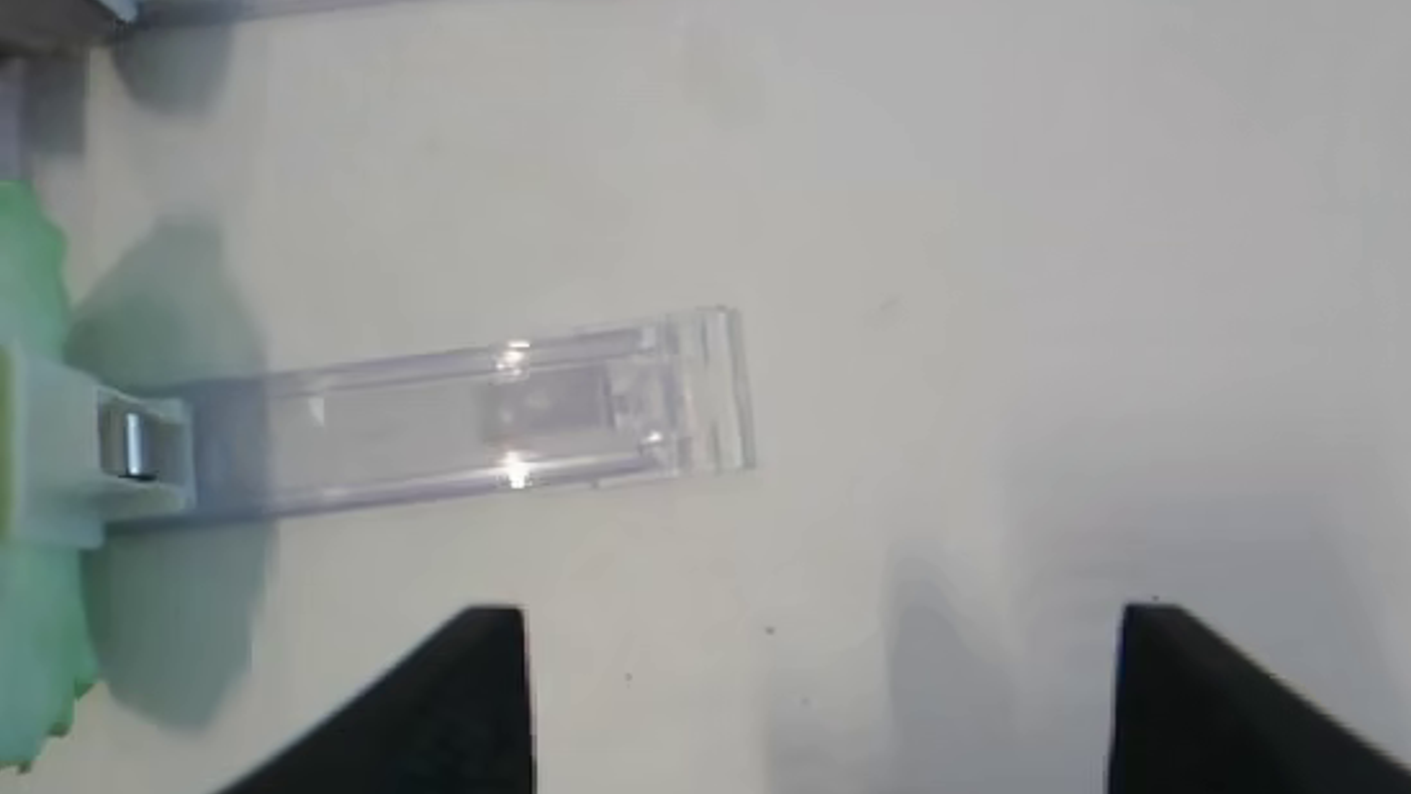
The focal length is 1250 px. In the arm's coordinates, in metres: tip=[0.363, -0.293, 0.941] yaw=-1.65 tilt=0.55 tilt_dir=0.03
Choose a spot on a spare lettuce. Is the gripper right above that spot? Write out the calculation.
Spare lettuce: pixel (32, 643)
Spot straight below the gripper: (860, 658)
Gap right in the picture ~ -0.162 m
Gap up in the picture ~ 0.003 m
Picture right, in the arm's axes = (cos(yaw), sin(yaw)) = (cos(-1.65), sin(-1.65)) = (-0.079, -0.997)
Picture up, in the arm's axes = (-sin(yaw), cos(yaw)) = (0.997, -0.079)
Move = gap right * picture right + gap up * picture up = -0.162 * (-0.079, -0.997) + 0.003 * (0.997, -0.079) = (0.016, 0.161) m
New position = tip + move = (0.363, -0.293) + (0.016, 0.161) = (0.379, -0.132) m
Length of the move = sqrt(0.016**2 + 0.161**2) = 0.162 m
Lined up (within 0.02 m)? 0.162 >= 0.02, so no
